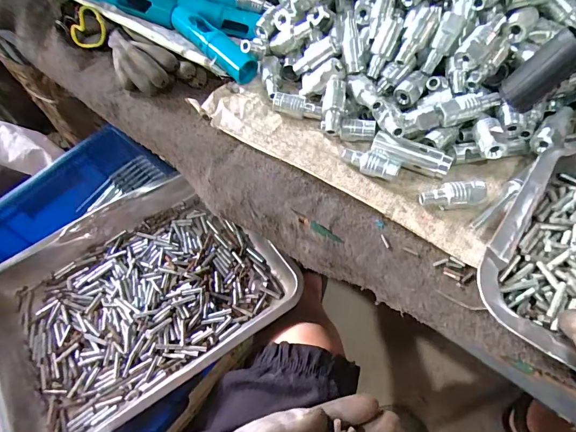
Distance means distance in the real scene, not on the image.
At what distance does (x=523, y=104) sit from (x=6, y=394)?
1.969 ft

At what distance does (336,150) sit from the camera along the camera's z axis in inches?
14.23

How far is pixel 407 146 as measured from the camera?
332mm

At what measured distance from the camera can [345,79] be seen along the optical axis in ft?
1.193

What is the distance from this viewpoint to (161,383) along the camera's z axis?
414mm

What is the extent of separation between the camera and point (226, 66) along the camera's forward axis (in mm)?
405

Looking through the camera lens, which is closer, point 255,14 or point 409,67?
point 409,67

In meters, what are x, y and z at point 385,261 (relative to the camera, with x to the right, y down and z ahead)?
(0.079, 0.037, 0.301)

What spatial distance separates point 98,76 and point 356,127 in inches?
12.36

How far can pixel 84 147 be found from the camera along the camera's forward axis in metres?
0.651

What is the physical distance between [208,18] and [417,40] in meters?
0.245

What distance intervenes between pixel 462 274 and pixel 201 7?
1.346 feet

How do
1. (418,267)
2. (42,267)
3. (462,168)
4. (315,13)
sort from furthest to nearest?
1. (42,267)
2. (315,13)
3. (462,168)
4. (418,267)

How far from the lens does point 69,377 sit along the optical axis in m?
0.427

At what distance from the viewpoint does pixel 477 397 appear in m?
0.739

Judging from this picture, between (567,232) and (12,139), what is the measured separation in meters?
0.984

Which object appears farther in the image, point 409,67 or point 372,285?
point 409,67

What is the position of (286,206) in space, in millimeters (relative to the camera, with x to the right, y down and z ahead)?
(-2, -9, 335)

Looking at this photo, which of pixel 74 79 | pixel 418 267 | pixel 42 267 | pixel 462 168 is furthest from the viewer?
pixel 42 267

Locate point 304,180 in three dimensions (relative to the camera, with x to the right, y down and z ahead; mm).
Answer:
(15, -33, 344)

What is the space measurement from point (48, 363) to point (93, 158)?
373 millimetres

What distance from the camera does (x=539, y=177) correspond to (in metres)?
0.299

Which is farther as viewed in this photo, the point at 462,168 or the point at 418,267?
the point at 462,168
